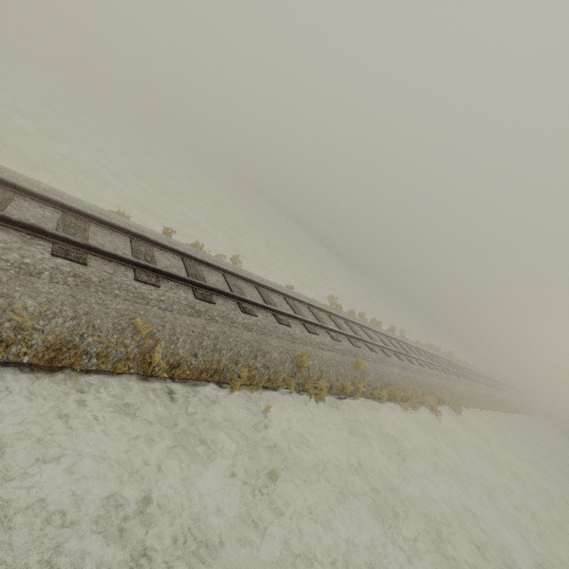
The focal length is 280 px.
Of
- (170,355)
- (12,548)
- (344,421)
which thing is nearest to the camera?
(12,548)

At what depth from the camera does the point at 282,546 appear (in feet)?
15.3

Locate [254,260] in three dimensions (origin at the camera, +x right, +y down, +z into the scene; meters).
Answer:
(-1.84, -1.45, 17.56)

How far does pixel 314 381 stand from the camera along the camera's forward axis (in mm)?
7723

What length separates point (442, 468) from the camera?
9859mm

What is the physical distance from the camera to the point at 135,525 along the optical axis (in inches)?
147

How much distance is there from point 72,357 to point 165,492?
2.48 metres

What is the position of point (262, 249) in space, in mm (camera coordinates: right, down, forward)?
(-1641, -2646, 21438)

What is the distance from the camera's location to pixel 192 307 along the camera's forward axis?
258 inches

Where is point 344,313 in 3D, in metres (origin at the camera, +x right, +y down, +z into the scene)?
(3.39, 1.63, 16.06)

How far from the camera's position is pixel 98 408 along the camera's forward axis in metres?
4.62

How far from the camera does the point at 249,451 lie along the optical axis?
5.81 metres

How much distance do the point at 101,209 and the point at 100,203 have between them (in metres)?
3.87

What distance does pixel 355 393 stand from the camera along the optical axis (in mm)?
9430

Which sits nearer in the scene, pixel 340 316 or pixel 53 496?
pixel 53 496

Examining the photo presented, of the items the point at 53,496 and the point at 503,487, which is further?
the point at 503,487

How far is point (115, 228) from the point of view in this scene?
7.09 metres

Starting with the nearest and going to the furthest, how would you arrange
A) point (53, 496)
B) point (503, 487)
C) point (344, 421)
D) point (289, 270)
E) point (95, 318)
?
point (53, 496), point (95, 318), point (344, 421), point (503, 487), point (289, 270)

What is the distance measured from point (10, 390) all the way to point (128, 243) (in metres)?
4.05

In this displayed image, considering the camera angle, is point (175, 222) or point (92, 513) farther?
point (175, 222)

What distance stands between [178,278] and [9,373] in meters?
3.49
